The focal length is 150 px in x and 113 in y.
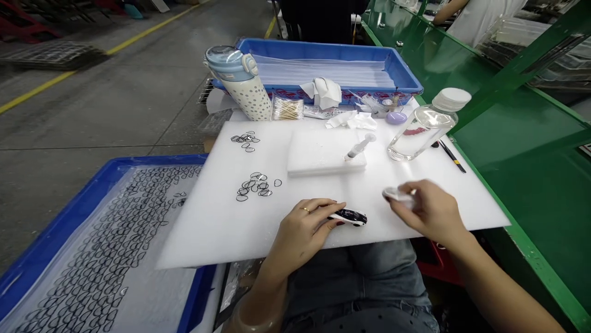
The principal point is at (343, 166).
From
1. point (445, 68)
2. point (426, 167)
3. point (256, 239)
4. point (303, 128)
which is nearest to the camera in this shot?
point (256, 239)

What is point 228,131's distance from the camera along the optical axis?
351 mm

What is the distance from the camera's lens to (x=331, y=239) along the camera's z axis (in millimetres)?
233

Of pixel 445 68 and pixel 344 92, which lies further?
pixel 445 68

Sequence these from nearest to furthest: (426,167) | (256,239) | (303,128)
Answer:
(256,239) < (426,167) < (303,128)

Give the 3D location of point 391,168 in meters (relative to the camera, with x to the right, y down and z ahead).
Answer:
(0.106, 0.005, 0.327)

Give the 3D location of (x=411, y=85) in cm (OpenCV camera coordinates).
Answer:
(21.2, -33.1, 45.2)

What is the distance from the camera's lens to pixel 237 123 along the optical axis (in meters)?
0.370

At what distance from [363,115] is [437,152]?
0.225 meters

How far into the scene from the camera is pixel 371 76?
559 mm

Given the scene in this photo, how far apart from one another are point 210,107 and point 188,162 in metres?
0.279

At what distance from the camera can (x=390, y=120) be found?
403 millimetres

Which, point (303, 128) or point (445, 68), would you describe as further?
point (445, 68)

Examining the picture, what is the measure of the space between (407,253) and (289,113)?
0.557 m

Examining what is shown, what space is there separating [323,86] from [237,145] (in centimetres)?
27.6

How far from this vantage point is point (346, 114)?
0.380 meters

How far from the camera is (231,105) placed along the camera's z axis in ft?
1.415

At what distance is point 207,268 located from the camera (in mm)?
335

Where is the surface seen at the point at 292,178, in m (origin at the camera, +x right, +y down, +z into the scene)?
(-0.101, 0.032, 0.291)

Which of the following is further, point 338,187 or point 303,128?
point 303,128

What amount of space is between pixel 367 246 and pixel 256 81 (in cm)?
54.4

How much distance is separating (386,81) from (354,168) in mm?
513

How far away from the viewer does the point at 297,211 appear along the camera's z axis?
0.721 feet
